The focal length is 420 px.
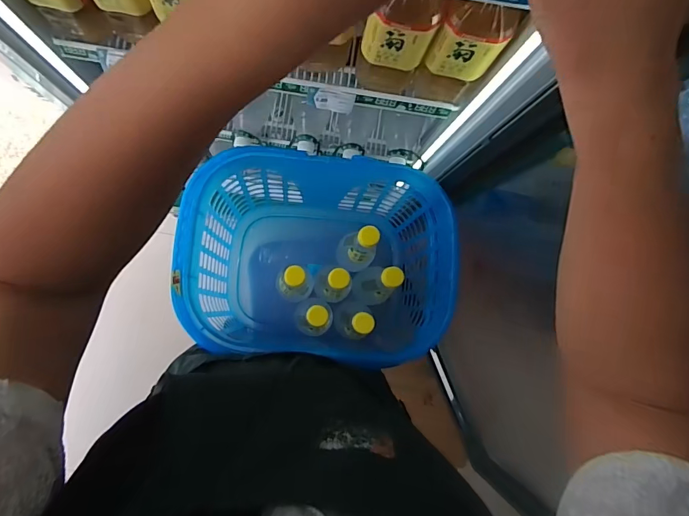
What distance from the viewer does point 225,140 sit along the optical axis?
33.75 inches

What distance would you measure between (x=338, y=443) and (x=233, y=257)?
57.7 centimetres

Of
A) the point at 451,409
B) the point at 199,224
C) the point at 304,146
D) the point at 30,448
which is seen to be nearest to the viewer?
the point at 30,448

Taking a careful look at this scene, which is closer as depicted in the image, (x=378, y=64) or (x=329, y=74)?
(x=378, y=64)

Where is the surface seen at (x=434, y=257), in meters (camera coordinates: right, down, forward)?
(0.142, -0.001, 0.688)

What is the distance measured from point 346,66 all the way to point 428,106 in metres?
0.13

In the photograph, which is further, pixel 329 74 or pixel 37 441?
pixel 329 74

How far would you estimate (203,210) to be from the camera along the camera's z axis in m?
0.61

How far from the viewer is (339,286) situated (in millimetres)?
617

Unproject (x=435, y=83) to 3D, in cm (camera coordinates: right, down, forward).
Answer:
(12.3, -23.9, 58.9)

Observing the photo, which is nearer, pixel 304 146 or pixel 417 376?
pixel 304 146

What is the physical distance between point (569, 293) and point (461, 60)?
35.1 centimetres

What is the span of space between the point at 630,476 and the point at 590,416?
55 mm

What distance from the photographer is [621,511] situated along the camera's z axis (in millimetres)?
240

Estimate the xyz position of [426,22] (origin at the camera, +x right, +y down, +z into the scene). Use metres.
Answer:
(0.089, -0.259, 0.474)

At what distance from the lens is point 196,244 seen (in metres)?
0.60

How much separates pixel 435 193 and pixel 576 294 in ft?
1.26

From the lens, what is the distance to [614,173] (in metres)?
0.23

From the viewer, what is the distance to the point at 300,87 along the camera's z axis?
0.61 m

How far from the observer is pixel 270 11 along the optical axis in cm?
15.3

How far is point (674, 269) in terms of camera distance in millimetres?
248

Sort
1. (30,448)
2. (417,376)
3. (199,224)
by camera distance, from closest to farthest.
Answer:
(30,448) → (199,224) → (417,376)

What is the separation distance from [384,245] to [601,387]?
1.906 feet
